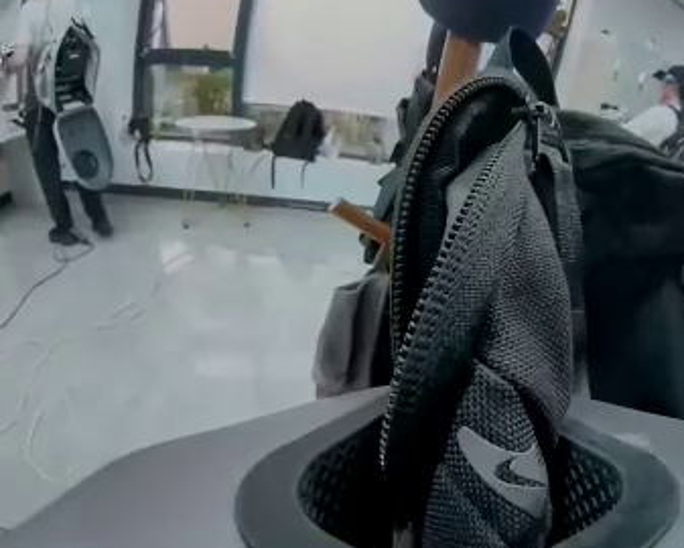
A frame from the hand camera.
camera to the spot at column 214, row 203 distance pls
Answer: 2.42 metres
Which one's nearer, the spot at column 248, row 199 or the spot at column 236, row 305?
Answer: the spot at column 236, row 305
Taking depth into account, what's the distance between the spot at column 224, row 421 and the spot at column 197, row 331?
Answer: 0.45 metres
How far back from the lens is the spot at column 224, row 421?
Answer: 1.01 metres
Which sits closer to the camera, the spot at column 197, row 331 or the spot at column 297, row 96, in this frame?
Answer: the spot at column 197, row 331
